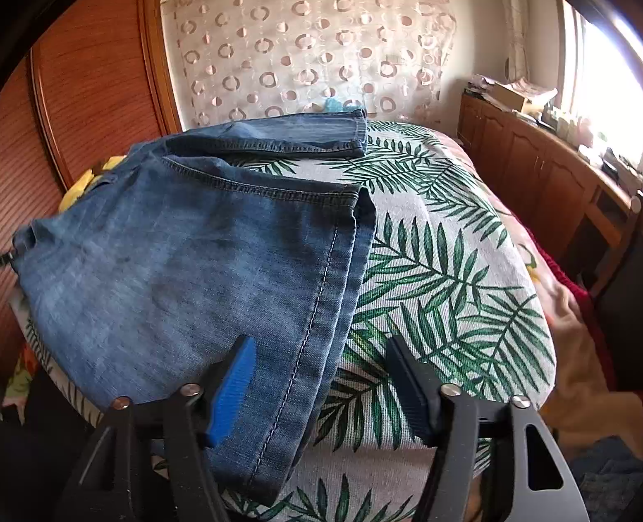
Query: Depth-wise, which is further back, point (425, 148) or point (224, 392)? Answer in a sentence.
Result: Of point (425, 148) and point (224, 392), the one sitting further away is point (425, 148).
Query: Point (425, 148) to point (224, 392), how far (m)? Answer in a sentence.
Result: Measured in 3D, the distance from point (425, 148) to point (224, 392) is 0.323 m.
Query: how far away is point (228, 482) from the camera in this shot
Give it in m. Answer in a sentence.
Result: From where the picture was taken, point (228, 482) is about 0.069 m away.
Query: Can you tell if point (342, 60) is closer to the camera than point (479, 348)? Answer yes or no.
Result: no
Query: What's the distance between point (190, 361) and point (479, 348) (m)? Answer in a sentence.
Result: Measured in 3D, the distance from point (190, 361) to point (479, 348) is 0.144 m.
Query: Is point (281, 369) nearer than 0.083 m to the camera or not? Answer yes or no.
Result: no
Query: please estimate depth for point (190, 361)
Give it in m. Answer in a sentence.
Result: The camera is separated from point (190, 361) by 0.108 m.
